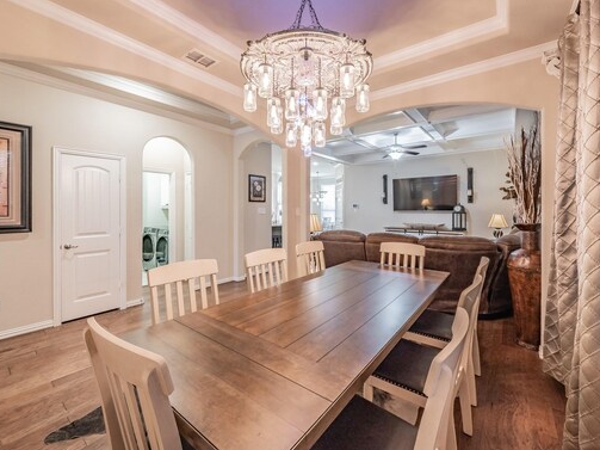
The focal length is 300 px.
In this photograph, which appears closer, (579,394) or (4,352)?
(579,394)

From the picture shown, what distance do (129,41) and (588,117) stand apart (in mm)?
3007

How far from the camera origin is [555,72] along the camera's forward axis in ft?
7.40

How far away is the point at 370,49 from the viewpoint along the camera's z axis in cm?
274

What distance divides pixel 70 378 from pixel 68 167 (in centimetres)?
229

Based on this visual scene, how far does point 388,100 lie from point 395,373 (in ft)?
9.43

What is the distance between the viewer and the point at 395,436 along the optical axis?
111 cm

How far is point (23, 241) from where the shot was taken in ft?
10.2

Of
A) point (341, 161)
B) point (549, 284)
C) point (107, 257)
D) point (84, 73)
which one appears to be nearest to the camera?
point (549, 284)

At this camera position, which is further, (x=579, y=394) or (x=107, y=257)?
(x=107, y=257)

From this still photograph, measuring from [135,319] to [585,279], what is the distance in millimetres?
3970

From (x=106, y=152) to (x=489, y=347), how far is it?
467 cm

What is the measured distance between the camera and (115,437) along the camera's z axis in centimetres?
106

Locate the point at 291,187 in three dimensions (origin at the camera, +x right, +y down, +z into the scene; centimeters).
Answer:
(-12, -52, 415)

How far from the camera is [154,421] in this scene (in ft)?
2.23

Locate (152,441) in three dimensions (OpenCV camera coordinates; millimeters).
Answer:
(-349, 508, 727)

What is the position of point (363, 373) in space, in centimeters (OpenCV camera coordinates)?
(22, 51, 107)

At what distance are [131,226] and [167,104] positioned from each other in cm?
168

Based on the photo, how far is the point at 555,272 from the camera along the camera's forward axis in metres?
1.99

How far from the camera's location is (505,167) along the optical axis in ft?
22.7

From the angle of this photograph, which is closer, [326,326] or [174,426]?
[174,426]

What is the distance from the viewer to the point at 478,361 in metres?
2.34

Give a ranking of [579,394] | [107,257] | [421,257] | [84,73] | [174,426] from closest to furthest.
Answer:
[174,426] < [579,394] < [421,257] < [84,73] < [107,257]
